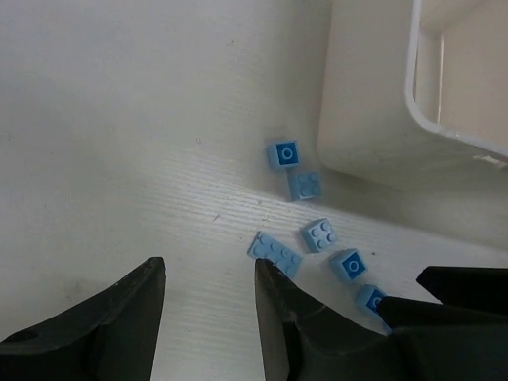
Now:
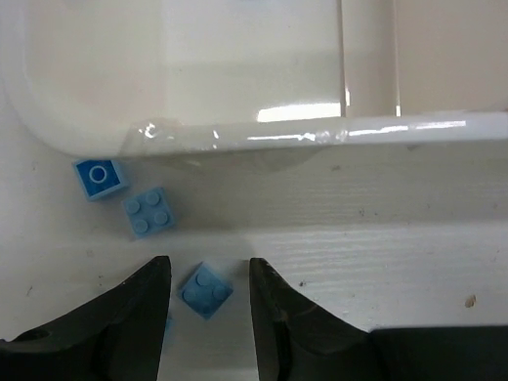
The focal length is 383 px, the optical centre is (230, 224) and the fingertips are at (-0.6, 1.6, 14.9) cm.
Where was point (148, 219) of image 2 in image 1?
[309, 189]
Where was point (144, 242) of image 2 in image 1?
[295, 204]
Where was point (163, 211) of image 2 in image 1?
[318, 187]
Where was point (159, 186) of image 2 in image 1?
[318, 172]
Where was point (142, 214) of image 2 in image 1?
[306, 185]
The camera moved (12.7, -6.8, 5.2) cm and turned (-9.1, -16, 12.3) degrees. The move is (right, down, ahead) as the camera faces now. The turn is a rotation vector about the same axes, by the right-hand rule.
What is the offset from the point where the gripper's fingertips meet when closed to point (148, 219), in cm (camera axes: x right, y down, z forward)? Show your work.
Match in image 1: (309, 189)
Lens distortion: small
With the camera's turn undone = (309, 189) rotated by (9.1, 16, -12.3) degrees = (417, 88)
Shift in x = 417 - 148 = 269 px
Pixels from centre = 417 - 230 = 187 px
Depth = (focal length * move right - pixels from centre * move ahead) / shift = (383 * 12.7 - 187 * 5.2) / 269 = (4864.1 - 972.4) / 269 = 3891.7 / 269 = 14.5 cm
Right of the camera = (x - centre x) * depth / focal length = (148 - 230) * 14.5 / 383 = -3.1 cm
Down from the camera = (y - centre y) * depth / focal length = (219 - 224) * 14.5 / 383 = -0.2 cm
Offset = (right, down, depth) - fingertips = (-3.1, -0.2, 14.5) - (-0.6, 1.6, 14.9) = (-2.5, -1.8, -0.4) cm
Between the fingers? maybe
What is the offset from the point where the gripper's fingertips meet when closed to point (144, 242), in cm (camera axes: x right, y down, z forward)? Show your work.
Match in image 1: (295, 204)
Lens distortion: small
With the camera's turn undone = (295, 204) rotated by (9.1, 16, -12.3) degrees = (403, 110)
Shift in x = 403 - 144 = 259 px
Pixels from centre = 403 - 230 = 173 px
Depth = (focal length * move right - pixels from centre * move ahead) / shift = (383 * 12.7 - 173 * 5.2) / 259 = (4864.1 - 899.6) / 259 = 3964.5 / 259 = 15.3 cm
Right of the camera = (x - centre x) * depth / focal length = (144 - 230) * 15.3 / 383 = -3.4 cm
Down from the camera = (y - centre y) * depth / focal length = (242 - 224) * 15.3 / 383 = 0.7 cm
Offset = (right, down, depth) - fingertips = (-3.4, 0.7, 15.3) - (-0.6, 1.6, 14.9) = (-2.8, -0.9, 0.4) cm
Between the fingers? maybe
